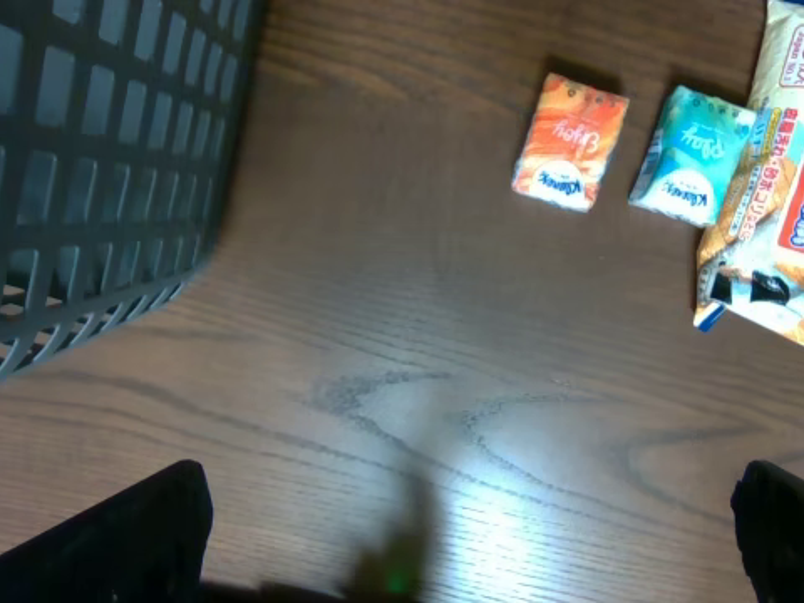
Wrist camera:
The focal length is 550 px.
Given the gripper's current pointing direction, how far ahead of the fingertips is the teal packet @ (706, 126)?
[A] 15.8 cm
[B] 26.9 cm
B
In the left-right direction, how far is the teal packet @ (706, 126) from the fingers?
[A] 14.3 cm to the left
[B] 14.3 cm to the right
B
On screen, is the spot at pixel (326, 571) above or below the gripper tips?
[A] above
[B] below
B
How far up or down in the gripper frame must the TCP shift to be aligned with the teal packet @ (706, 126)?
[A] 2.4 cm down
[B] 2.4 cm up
B
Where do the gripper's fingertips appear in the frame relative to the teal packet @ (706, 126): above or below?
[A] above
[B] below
B
